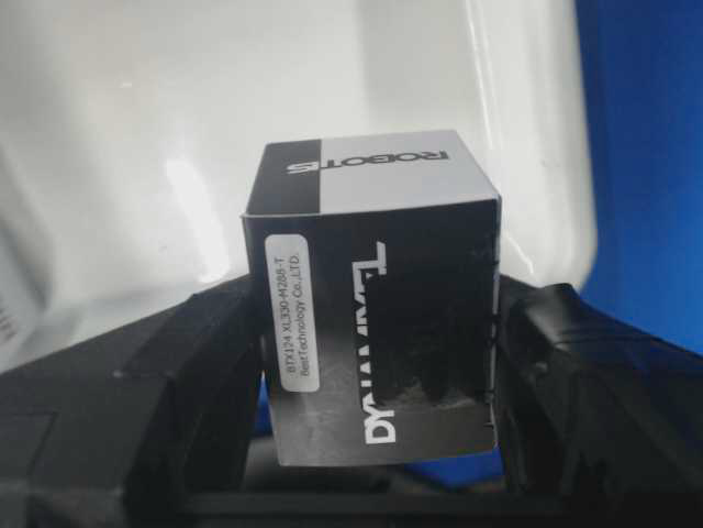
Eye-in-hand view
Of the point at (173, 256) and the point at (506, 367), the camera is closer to the point at (506, 367).
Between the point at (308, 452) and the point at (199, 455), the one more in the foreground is the point at (199, 455).
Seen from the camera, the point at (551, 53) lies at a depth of 8.3in.
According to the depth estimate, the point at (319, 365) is 5.4in from the camera.
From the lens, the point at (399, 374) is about 5.5in away.
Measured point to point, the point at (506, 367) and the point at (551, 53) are 5.1in apart.
